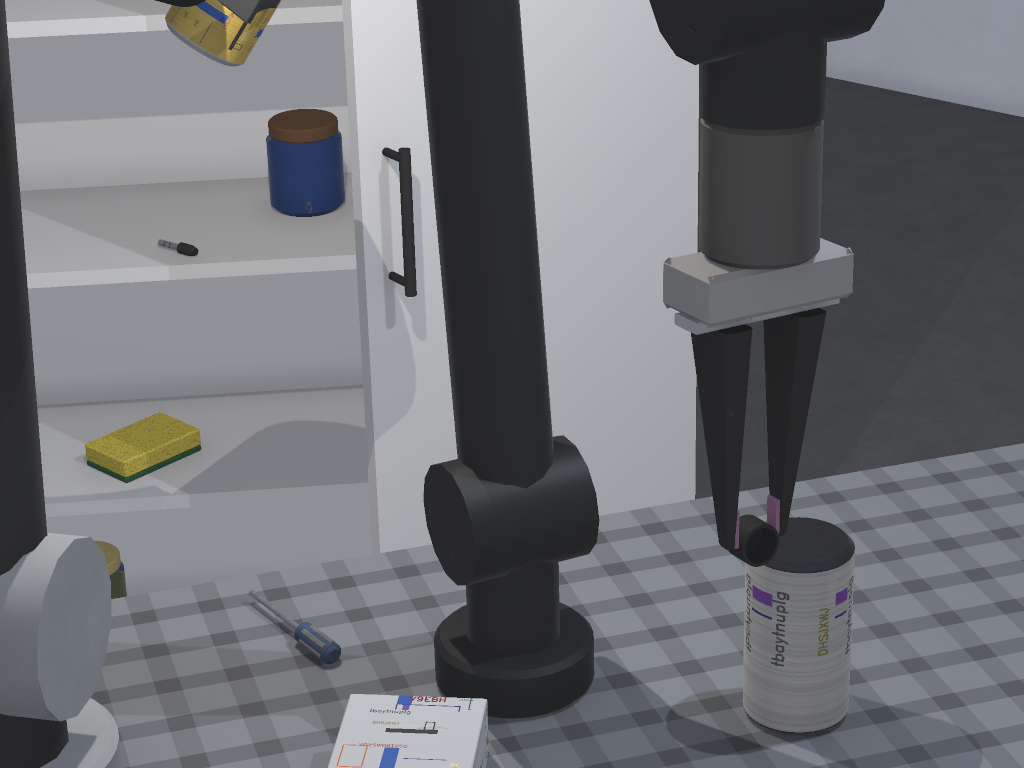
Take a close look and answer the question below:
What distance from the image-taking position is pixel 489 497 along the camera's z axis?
1456mm

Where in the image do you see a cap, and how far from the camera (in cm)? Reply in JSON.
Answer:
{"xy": [756, 541], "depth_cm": 122.1}

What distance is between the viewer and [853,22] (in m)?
1.106

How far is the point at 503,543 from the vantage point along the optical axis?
145.8 cm

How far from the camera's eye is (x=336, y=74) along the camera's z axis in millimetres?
2613

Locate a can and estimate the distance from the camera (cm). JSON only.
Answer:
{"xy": [800, 630], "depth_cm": 144.7}

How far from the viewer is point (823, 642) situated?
1453 millimetres

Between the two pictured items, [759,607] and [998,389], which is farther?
[998,389]

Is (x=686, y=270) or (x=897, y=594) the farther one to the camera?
(x=897, y=594)

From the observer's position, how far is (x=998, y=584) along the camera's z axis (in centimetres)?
164.7

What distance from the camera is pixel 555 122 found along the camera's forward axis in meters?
2.283

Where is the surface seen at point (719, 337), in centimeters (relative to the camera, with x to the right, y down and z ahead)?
(9.9, -2.2, 114.7)

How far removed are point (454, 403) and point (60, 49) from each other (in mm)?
1246

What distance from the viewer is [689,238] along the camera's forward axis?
2.444m

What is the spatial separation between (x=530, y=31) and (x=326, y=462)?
59.1cm

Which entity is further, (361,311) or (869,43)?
(869,43)

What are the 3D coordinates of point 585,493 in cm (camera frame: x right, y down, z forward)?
(4.5, 6.7, 147.7)

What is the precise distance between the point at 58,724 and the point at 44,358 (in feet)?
4.419

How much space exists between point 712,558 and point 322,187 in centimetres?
95.8
